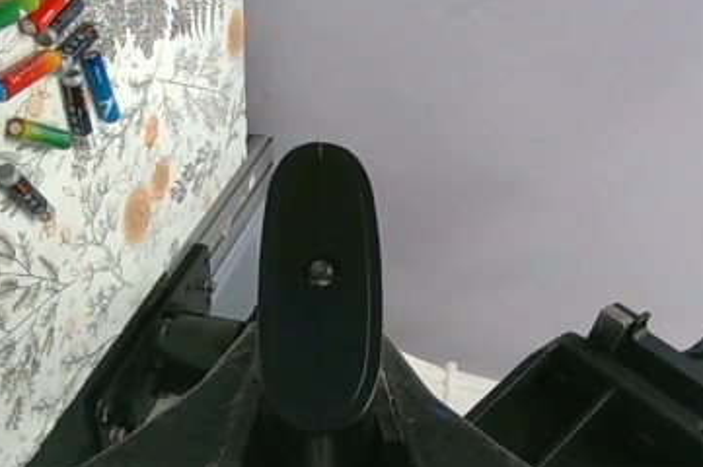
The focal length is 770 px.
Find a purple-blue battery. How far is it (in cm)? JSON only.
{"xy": [94, 63], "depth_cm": 39.6}
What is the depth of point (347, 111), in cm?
73.5
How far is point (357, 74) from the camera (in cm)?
71.0
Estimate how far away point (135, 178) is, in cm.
48.4
